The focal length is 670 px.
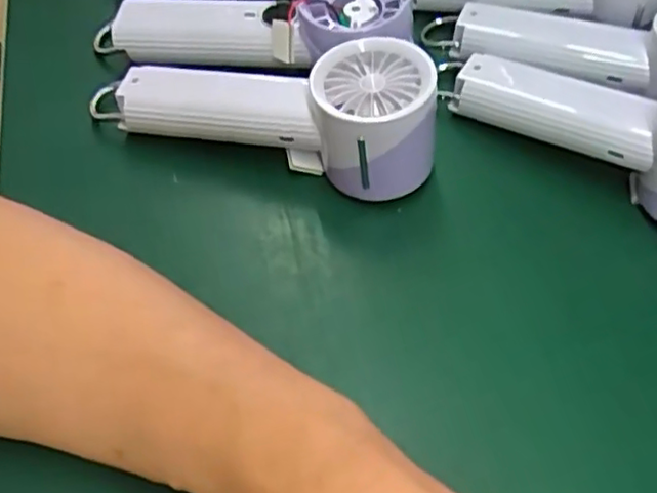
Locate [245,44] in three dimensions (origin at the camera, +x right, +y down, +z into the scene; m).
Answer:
(-0.047, -0.114, 0.383)

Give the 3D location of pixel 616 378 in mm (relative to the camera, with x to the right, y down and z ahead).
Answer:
(153, 70, 346)

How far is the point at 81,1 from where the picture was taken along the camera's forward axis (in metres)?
0.45

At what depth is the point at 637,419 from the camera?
339 mm

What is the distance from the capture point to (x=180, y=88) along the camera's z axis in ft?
1.21

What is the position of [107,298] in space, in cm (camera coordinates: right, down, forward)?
(-8.4, 2.0, 26.0)

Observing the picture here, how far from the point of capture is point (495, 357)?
1.165ft

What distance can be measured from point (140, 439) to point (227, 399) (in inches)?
1.53

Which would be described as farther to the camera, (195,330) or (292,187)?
(292,187)

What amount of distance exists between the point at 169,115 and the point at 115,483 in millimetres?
189

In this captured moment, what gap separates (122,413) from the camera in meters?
0.24

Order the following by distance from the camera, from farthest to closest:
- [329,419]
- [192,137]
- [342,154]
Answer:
[192,137] → [342,154] → [329,419]

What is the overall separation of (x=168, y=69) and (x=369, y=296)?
6.71 inches

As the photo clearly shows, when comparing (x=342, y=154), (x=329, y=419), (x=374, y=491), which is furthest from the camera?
(x=342, y=154)

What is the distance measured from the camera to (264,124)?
35.3cm

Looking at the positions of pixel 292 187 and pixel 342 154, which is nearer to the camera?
pixel 342 154

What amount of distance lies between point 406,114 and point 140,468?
7.56 inches

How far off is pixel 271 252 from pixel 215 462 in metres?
0.15

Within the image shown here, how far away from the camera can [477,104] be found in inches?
15.05

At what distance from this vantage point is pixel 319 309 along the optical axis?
344 millimetres

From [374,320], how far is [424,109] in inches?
4.44

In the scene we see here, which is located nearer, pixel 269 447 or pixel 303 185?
pixel 269 447

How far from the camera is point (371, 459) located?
0.22m
